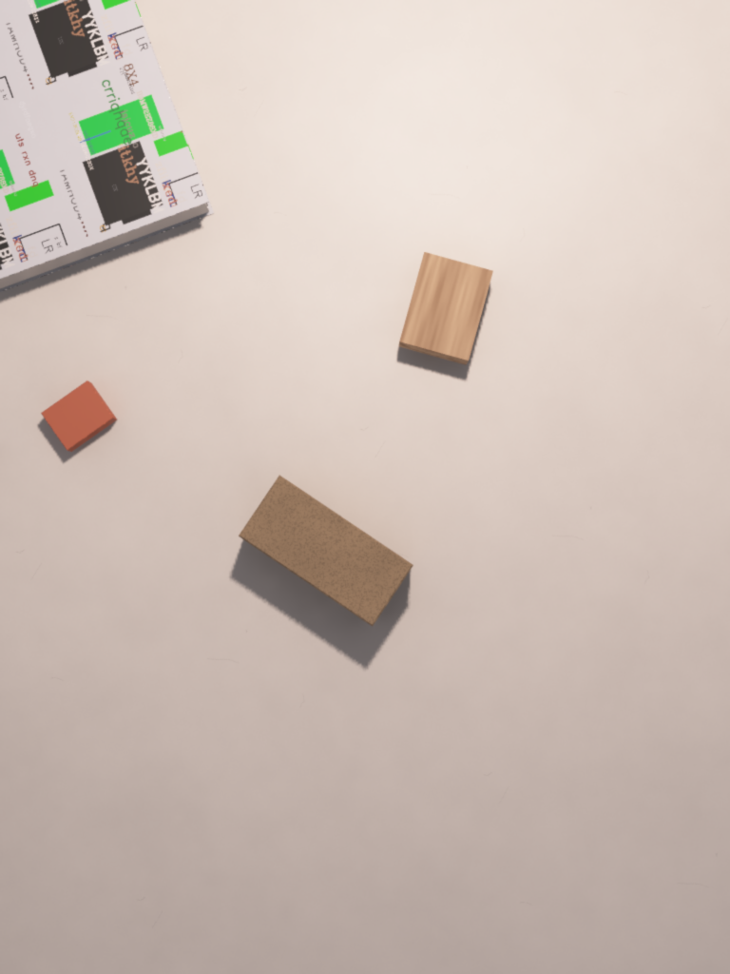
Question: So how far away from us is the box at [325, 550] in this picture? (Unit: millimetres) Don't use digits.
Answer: Seven hundred twenty-seven millimetres.

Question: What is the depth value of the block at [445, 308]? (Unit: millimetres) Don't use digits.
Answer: Seven hundred forty-nine millimetres.

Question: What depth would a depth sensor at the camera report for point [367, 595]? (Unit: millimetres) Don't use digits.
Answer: Seven hundred twenty-seven millimetres.

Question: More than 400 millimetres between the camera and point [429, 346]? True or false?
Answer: True.

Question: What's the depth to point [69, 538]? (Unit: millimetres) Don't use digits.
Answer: Seven hundred sixty-four millimetres.

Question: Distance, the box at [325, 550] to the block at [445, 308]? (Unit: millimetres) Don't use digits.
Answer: One hundred forty-two millimetres.

